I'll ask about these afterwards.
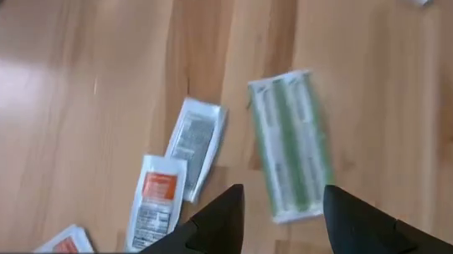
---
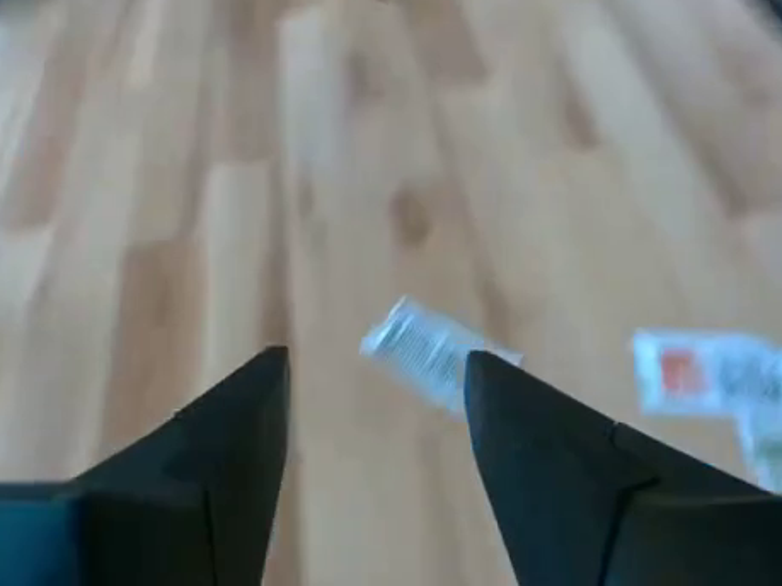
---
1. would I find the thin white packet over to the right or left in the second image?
Right.
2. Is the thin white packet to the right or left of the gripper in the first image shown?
Left.
